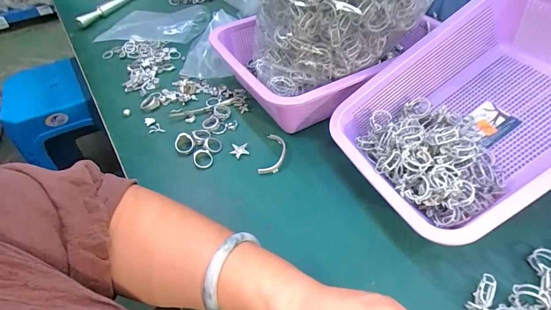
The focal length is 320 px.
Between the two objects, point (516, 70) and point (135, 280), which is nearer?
point (135, 280)

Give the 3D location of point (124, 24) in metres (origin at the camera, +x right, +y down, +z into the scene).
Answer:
(-0.315, -0.272, 0.669)

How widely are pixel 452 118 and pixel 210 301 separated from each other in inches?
11.95

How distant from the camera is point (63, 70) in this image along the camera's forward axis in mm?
1009

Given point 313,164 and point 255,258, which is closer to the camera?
point 255,258

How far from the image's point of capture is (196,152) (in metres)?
0.404

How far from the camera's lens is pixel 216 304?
0.236m

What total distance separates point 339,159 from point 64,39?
2.331 meters

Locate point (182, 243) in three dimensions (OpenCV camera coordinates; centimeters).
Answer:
(-7.4, 7.0, 25.5)

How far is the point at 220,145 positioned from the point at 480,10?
13.44 inches

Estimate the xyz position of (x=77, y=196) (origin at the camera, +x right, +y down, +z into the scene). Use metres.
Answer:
(-0.149, 0.031, 0.242)

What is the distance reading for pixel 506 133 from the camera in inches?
13.58

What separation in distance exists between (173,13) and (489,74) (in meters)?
0.582

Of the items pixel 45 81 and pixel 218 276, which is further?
pixel 45 81

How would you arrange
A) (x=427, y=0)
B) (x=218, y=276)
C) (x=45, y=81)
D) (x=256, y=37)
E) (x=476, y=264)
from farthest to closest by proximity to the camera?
(x=45, y=81), (x=256, y=37), (x=427, y=0), (x=476, y=264), (x=218, y=276)

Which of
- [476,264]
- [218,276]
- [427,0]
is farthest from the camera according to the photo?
[427,0]

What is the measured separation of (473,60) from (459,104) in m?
0.059

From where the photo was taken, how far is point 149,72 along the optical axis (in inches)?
20.90

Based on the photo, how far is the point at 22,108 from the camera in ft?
2.969

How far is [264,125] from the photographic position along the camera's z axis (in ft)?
1.451

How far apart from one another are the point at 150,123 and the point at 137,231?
0.226 metres

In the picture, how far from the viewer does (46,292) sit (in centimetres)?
18.2

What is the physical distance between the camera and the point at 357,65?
38.3 centimetres
